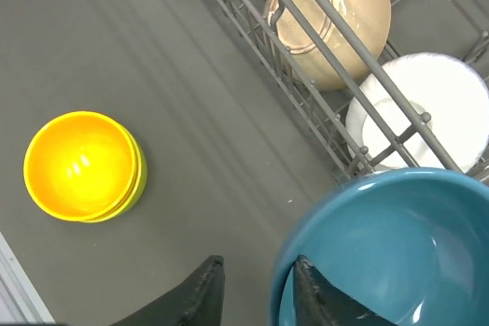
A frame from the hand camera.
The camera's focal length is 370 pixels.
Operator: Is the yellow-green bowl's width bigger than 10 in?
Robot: Nope.
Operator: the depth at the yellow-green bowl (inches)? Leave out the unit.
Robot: 15.3
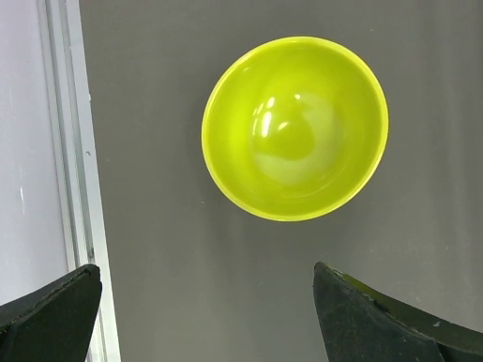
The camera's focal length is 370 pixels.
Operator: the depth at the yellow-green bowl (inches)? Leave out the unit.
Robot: 10.0
